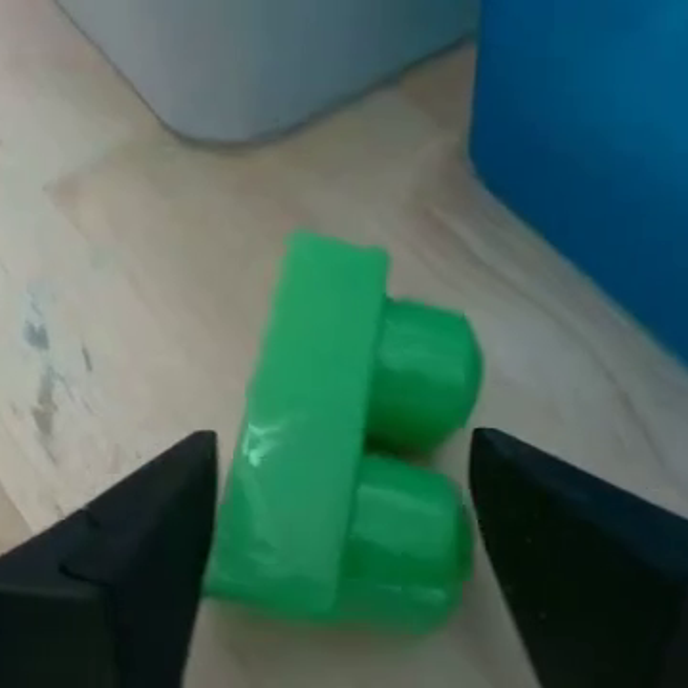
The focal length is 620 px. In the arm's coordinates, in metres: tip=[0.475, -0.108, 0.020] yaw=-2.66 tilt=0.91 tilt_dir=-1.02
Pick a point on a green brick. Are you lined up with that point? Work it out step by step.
Green brick: at (335, 469)
Where the gripper would land, going straight down: (343, 450)
Offset right in the image ≈ -0.001 m
Offset up in the image ≈ -0.008 m
Image right, in the arm's axes = (cos(yaw), sin(yaw)) = (cos(-2.66), sin(-2.66)) = (-0.886, -0.463)
Image up, in the arm's axes = (-sin(yaw), cos(yaw)) = (0.463, -0.886)
Move = offset right × image right + offset up × image up = -0.001 × (-0.886, -0.463) + (-0.008) × (0.463, -0.886) = (-0.003, 0.008) m
Target = tip + move = (0.475, -0.108) + (-0.003, 0.008) = (0.472, -0.100) m
Distance to move = √((-0.003)² + 0.008²) = 0.009 m
Lined up (within 0.02 m)? 0.009 < 0.02, so yes
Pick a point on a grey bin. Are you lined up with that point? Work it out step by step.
Grey bin: at (262, 56)
Where the gripper would land, going straight down: (343, 450)
Offset right in the image ≈ -0.015 m
Offset up in the image ≈ 0.095 m
Image right, in the arm's axes = (cos(yaw), sin(yaw)) = (cos(-2.66), sin(-2.66)) = (-0.886, -0.463)
Image up, in the arm's axes = (-sin(yaw), cos(yaw)) = (0.463, -0.886)
Move = offset right × image right + offset up × image up = -0.015 × (-0.886, -0.463) + 0.095 × (0.463, -0.886) = (0.057, -0.077) m
Target = tip + move = (0.475, -0.108) + (0.057, -0.077) = (0.532, -0.185) m
Distance to move = √(0.057² + (-0.077)²) = 0.096 m
Lined up (within 0.02 m)? 0.096 ≥ 0.02, so no
